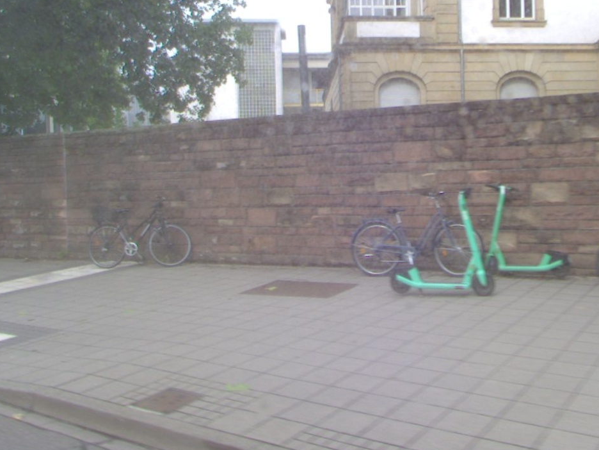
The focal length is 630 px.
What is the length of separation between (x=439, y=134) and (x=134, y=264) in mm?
5552

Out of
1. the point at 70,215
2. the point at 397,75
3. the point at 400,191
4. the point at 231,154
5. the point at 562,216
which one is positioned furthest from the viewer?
the point at 397,75

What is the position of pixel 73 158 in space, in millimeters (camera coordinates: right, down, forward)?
(-4117, -1189, 11941)

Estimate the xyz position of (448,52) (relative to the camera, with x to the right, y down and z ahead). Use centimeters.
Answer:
(558, -617, 2277)

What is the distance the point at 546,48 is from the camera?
22685mm

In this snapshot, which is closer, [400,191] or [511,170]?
[511,170]

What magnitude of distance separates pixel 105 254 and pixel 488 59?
54.8ft

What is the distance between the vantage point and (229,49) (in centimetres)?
2055

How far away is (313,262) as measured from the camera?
9.59m

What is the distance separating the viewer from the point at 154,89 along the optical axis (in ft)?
64.8

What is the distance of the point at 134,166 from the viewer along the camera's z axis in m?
11.2

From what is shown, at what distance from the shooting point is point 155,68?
19600 millimetres

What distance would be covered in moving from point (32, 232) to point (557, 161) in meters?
9.73

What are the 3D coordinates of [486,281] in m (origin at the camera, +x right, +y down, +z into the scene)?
(2.08, 0.61, 6.86)

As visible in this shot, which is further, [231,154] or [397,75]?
[397,75]

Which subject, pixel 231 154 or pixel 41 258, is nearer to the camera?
pixel 231 154

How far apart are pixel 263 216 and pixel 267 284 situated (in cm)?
186

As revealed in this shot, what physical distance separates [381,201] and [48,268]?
5.78m

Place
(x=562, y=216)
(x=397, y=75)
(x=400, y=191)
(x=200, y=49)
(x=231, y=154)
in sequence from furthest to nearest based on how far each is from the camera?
(x=397, y=75)
(x=200, y=49)
(x=231, y=154)
(x=400, y=191)
(x=562, y=216)

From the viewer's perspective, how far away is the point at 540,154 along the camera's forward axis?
7874mm

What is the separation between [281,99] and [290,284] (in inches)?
1592

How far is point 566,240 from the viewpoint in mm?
7807

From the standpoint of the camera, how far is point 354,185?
30.2ft
